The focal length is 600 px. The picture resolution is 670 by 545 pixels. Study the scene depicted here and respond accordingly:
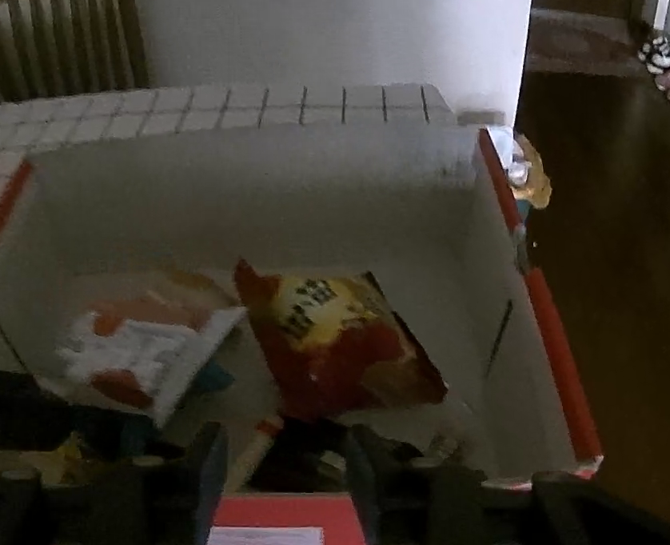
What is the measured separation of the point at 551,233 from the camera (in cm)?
153.4

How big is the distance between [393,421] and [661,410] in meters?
1.09

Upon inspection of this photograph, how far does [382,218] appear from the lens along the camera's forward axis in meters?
0.37

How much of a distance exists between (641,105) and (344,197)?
214.7 centimetres

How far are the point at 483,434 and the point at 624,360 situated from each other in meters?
1.10

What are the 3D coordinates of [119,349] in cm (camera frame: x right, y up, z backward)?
(-10.2, -3.6, -26.8)

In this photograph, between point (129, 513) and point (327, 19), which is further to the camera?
point (327, 19)

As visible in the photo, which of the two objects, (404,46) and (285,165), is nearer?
(285,165)

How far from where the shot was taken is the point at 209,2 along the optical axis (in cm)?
111.2

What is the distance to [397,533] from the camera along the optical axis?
0.10 metres

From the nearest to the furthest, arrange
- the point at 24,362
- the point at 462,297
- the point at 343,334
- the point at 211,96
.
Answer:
1. the point at 343,334
2. the point at 24,362
3. the point at 462,297
4. the point at 211,96

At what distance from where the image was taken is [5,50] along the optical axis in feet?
3.70

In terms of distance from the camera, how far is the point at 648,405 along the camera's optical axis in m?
1.15

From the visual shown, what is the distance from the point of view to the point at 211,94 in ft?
1.88

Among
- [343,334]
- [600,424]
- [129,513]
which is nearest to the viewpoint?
[129,513]

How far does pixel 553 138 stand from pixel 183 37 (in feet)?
4.11

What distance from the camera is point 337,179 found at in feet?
1.15

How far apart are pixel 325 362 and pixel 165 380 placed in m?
0.07

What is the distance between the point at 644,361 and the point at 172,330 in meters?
1.25

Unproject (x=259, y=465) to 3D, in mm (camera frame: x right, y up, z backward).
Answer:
(-37, -95, -282)

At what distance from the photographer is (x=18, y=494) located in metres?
0.07

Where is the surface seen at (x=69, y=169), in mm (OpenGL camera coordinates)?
(-159, 64, -332)

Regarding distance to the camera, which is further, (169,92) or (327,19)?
(327,19)
